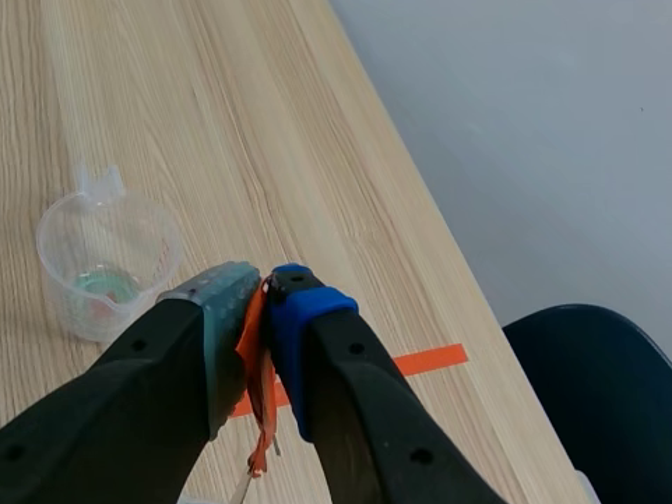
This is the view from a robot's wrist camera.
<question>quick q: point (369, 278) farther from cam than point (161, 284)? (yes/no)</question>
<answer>yes</answer>
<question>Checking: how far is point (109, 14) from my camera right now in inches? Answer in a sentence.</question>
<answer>Point (109, 14) sits about 24.2 inches away.</answer>
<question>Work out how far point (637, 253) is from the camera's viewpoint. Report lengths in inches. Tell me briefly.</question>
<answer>Looks like 44.4 inches.</answer>
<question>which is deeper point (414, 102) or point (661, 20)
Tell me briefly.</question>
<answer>Probably point (414, 102).</answer>
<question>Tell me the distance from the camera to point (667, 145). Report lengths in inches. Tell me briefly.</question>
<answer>Roughly 37.1 inches from the viewpoint.</answer>
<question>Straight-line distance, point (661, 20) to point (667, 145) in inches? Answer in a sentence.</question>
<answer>The distance is about 8.9 inches.</answer>
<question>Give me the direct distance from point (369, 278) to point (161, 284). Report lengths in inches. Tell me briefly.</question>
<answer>Estimated: 9.5 inches.</answer>
